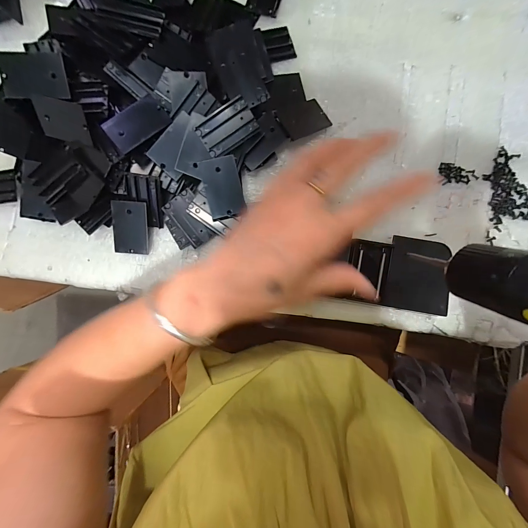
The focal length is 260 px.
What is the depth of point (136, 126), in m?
0.243
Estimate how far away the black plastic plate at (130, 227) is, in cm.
27.5
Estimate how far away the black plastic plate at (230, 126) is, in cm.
24.7
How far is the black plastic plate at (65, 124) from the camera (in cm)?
24.4
